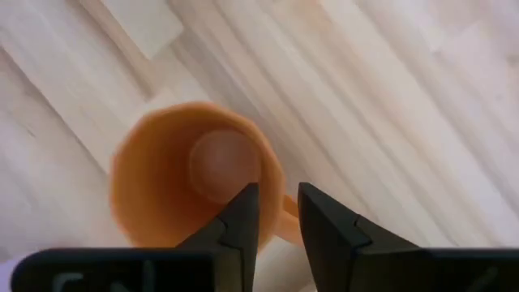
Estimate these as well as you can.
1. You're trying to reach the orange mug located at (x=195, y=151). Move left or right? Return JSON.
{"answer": "left"}
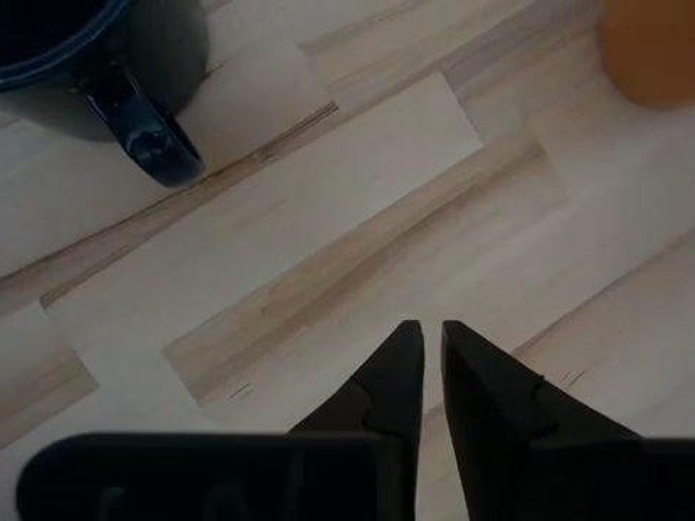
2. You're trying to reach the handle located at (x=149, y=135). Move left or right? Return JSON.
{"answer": "left"}
